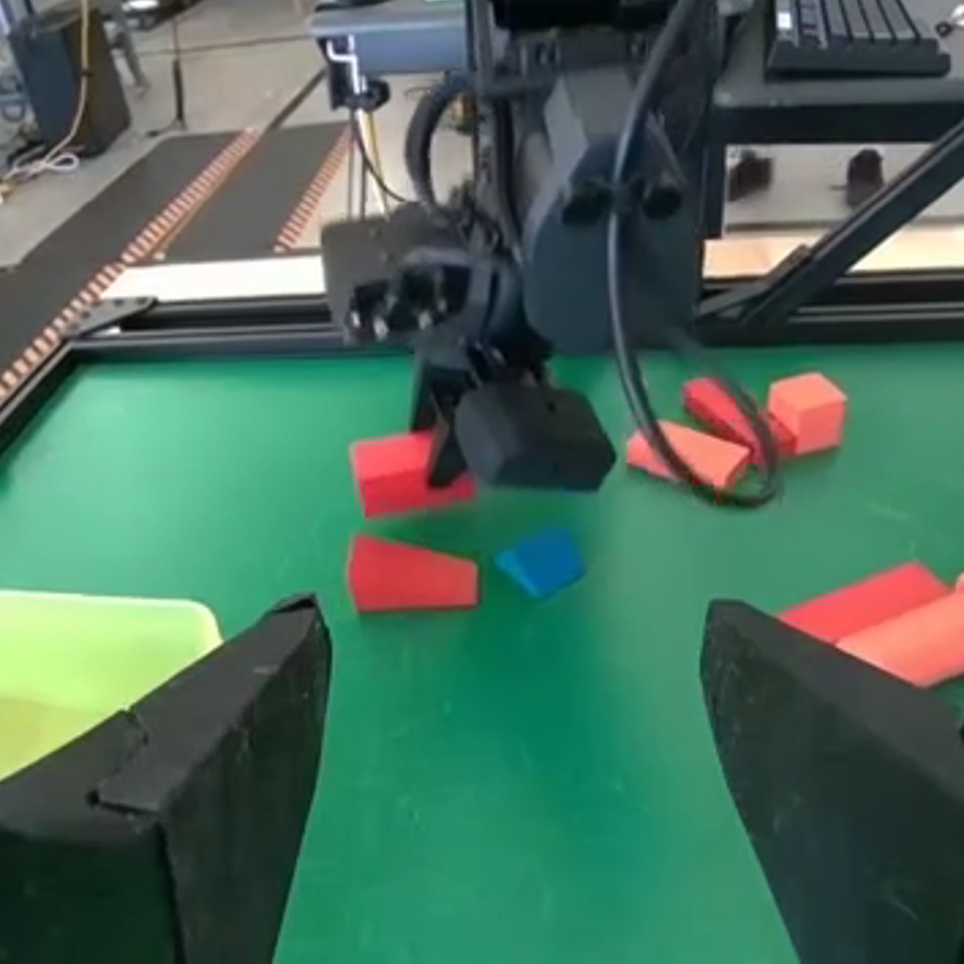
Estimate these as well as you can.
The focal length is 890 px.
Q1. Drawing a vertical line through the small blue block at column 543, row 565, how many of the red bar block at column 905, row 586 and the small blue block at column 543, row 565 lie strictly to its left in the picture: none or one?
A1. none

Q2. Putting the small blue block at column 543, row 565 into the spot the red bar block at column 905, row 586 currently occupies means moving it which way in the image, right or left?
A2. right

